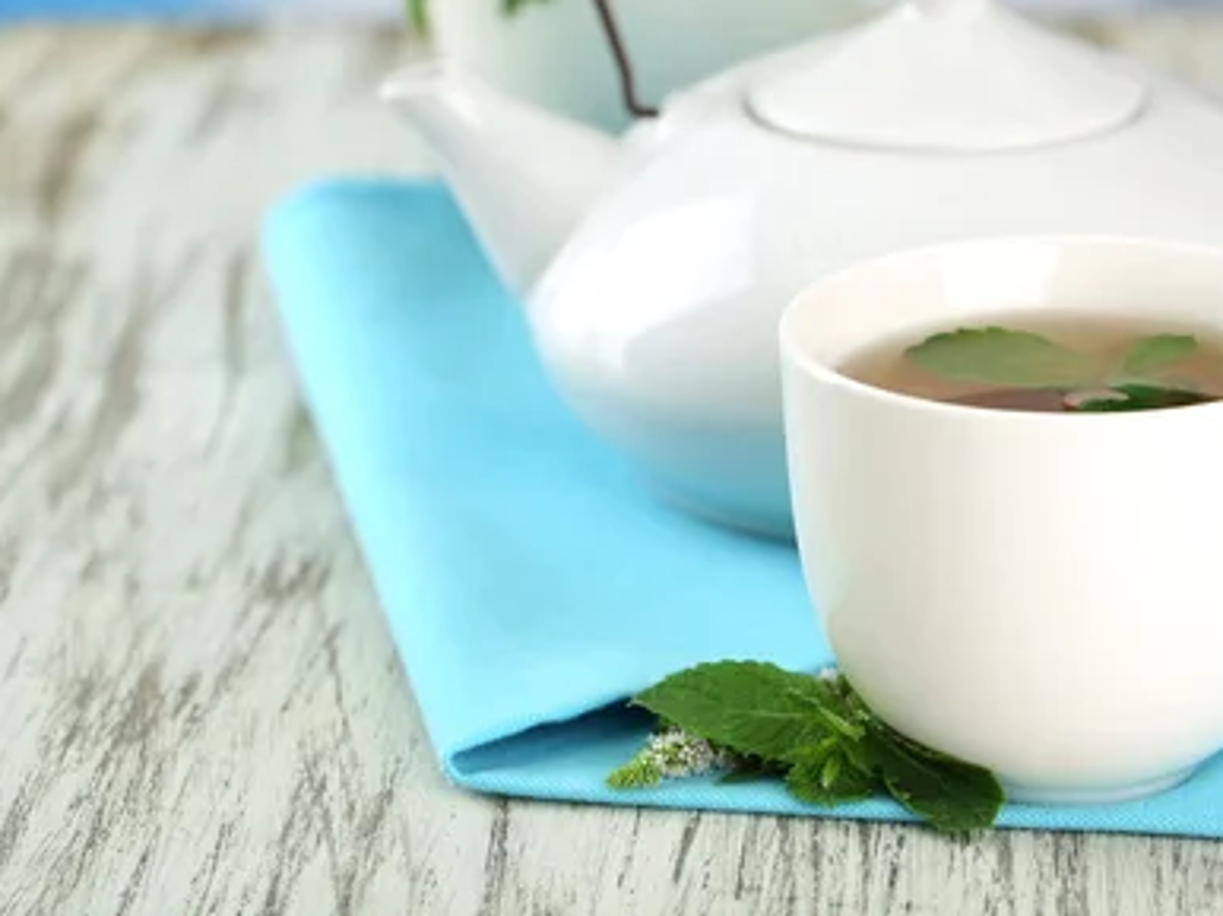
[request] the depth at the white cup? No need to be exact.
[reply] ~0.63 metres
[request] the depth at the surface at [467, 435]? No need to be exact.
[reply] ~0.82 metres
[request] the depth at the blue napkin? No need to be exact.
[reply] ~0.74 metres
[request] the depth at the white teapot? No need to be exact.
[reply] ~0.76 metres
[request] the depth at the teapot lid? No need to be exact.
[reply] ~0.78 metres
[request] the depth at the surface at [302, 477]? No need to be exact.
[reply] ~0.83 metres
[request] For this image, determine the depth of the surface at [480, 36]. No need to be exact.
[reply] ~0.96 metres
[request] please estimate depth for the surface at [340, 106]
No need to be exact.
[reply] ~1.14 metres
